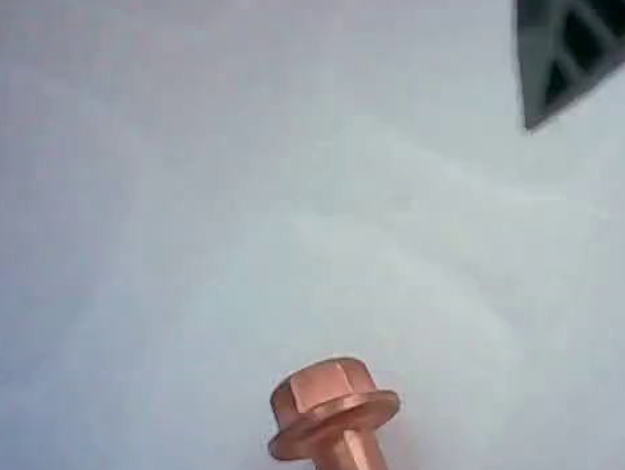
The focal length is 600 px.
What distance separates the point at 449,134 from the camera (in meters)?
0.21

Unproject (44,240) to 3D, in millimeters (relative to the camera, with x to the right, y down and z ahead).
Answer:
(-94, 2, 210)

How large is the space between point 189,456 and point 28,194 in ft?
0.36

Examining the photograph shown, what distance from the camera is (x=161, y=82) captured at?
0.21 metres

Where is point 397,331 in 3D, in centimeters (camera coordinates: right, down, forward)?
(3.2, 3.6, 22.2)

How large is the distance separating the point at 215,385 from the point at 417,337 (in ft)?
0.25

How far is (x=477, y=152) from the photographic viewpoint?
21.6 cm

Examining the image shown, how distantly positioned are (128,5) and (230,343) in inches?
4.79

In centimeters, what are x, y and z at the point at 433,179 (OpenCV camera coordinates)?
(4.4, -2.0, 21.7)

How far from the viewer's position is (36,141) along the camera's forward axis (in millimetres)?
206

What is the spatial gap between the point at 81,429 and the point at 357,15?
178 mm

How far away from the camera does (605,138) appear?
0.22m

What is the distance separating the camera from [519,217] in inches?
8.68

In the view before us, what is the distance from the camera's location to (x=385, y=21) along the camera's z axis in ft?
0.69

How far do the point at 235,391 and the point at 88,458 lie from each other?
6.0 centimetres

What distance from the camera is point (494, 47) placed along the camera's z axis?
0.693 ft

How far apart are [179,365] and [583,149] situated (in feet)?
0.55

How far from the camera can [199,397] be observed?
220 mm
